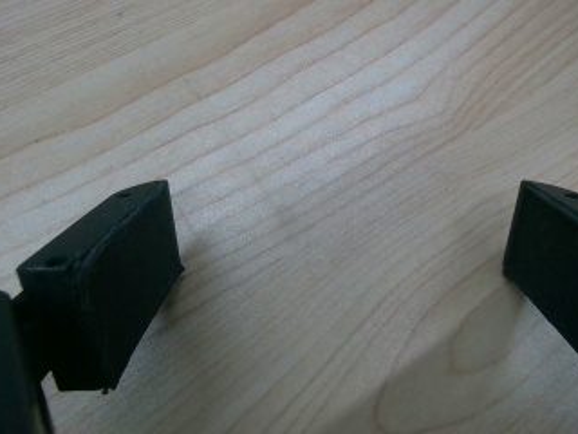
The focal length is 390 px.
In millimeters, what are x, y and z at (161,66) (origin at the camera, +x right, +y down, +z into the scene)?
(-40, -48, 127)

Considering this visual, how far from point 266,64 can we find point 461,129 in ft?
0.21

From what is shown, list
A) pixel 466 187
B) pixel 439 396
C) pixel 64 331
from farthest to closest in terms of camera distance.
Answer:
pixel 466 187, pixel 439 396, pixel 64 331

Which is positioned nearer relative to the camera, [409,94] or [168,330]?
[168,330]

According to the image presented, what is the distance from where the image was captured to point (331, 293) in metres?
0.10

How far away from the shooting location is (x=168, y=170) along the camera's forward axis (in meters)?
0.11

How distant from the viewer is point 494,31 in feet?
0.42

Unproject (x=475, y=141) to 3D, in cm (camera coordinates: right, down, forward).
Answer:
(5.5, -2.2, 11.2)

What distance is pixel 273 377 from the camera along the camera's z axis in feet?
0.29

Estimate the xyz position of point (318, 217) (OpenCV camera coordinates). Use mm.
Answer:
(8, 0, 105)

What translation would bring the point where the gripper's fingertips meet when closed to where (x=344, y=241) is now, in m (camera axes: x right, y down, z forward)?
(-0.005, 0.000, -0.010)

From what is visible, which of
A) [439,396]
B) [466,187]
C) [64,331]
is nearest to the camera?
[64,331]

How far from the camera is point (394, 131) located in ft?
0.38

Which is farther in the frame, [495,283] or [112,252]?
[495,283]

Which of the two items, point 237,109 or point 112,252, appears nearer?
point 112,252

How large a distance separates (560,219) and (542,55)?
8.2cm

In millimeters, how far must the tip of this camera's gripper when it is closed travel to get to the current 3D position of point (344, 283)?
18

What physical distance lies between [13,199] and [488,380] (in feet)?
0.43

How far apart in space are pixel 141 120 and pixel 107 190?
0.94 inches

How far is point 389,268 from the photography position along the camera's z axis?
98mm

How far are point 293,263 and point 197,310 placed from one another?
26mm

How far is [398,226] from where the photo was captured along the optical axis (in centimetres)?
10.3

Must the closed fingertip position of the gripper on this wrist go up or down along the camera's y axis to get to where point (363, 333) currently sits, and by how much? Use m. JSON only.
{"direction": "down", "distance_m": 0.021}

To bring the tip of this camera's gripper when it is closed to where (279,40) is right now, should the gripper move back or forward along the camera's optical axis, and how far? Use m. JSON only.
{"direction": "forward", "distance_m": 0.018}

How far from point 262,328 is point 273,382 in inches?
0.49

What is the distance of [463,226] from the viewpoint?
4.01 inches

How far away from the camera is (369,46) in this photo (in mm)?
127
